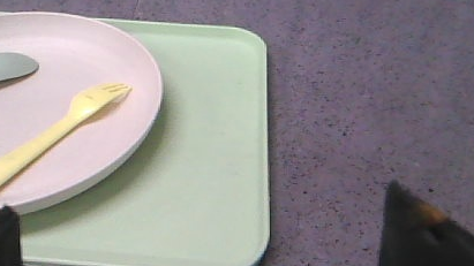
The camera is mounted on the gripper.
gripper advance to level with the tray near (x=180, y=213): 0.21 meters
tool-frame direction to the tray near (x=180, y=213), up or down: down
